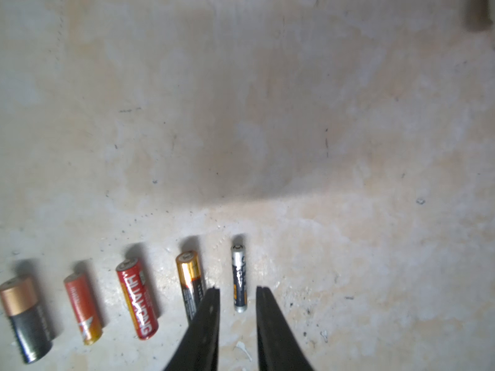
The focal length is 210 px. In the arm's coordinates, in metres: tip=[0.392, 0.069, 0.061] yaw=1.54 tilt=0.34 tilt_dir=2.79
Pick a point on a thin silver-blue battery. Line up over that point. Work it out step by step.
Thin silver-blue battery: pixel (238, 279)
Where the gripper would land: (228, 254)
Error right in the image ≈ 0.006 m
Error up in the image ≈ -0.015 m
Image right, in the arm's axes = (cos(yaw), sin(yaw)) = (cos(1.54), sin(1.54)) = (0.031, 1.000)
Image up, in the arm's axes = (-sin(yaw), cos(yaw)) = (-1.000, 0.031)
Move = error right × image right + error up × image up = 0.006 × (0.031, 1.000) + (-0.015) × (-1.000, 0.031) = (0.015, 0.006) m
Target = tip + move = (0.392, 0.069) + (0.015, 0.006) = (0.407, 0.075) m
Length of the move = √(0.015² + 0.006²) = 0.016 m
Lined up before moving (within 0.02 m)? 0.016 < 0.02, so yes
